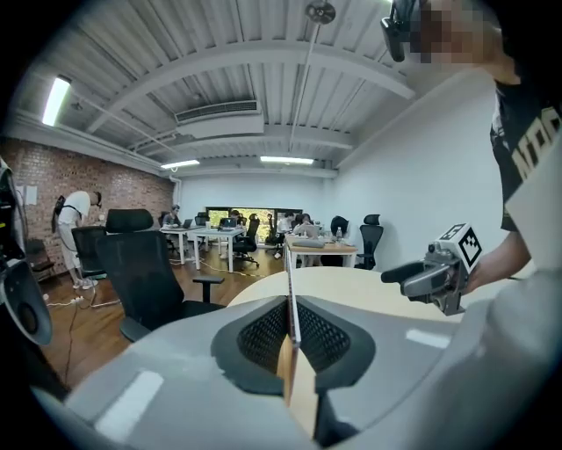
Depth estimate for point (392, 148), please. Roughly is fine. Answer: Around 1.4 metres.
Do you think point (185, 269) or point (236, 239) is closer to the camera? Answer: Point (185, 269).
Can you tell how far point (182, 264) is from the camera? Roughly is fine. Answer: Around 2.3 metres.
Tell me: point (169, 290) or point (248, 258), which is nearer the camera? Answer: Point (169, 290).
